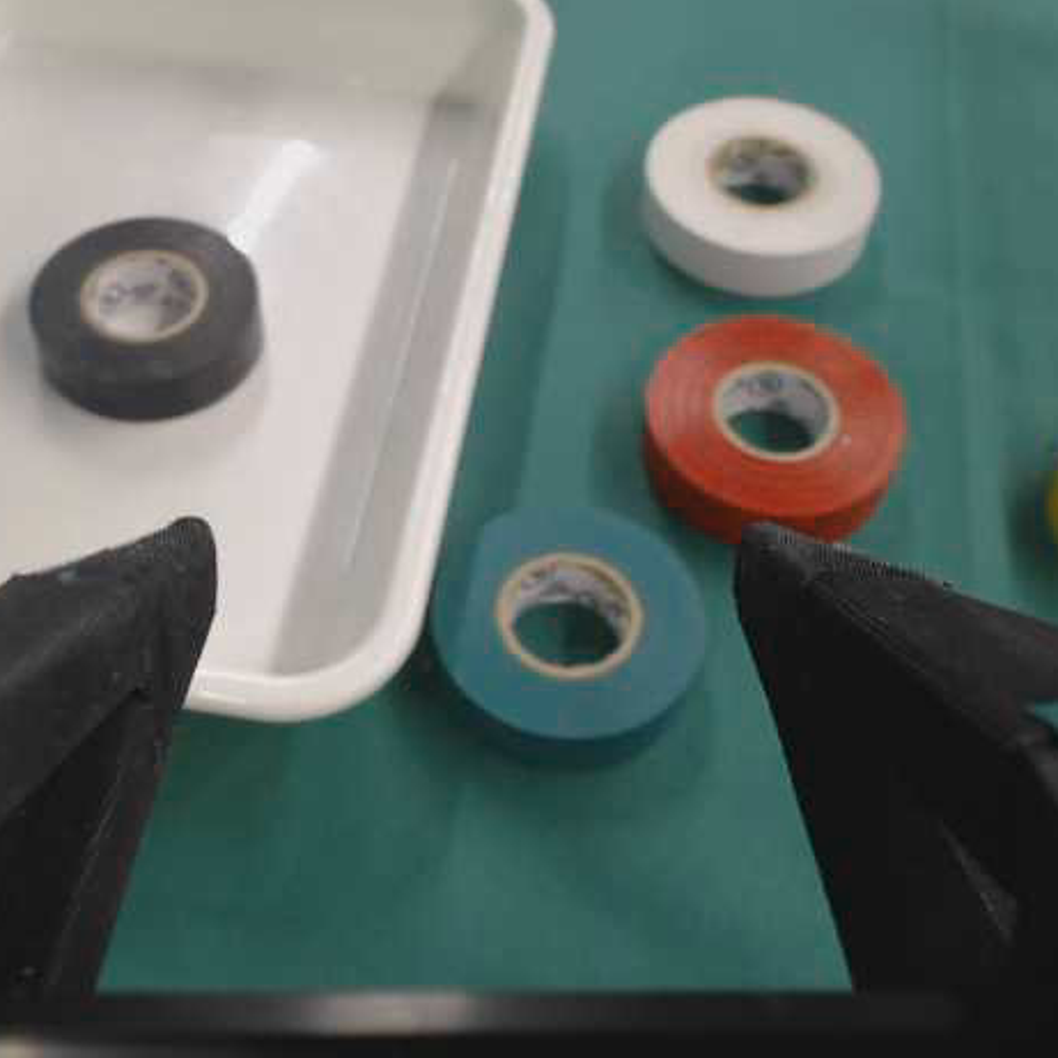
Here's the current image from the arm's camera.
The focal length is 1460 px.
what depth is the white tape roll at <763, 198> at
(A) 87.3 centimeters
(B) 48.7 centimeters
(B) 48.7 centimeters
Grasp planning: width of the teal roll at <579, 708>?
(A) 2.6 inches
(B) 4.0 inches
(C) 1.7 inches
(A) 2.6 inches
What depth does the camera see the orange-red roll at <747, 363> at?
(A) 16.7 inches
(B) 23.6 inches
(A) 16.7 inches
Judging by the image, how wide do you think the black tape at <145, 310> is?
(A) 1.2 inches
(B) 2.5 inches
(B) 2.5 inches
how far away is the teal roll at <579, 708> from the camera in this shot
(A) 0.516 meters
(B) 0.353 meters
(B) 0.353 meters
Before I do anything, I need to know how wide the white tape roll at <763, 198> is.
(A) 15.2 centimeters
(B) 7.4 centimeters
(B) 7.4 centimeters
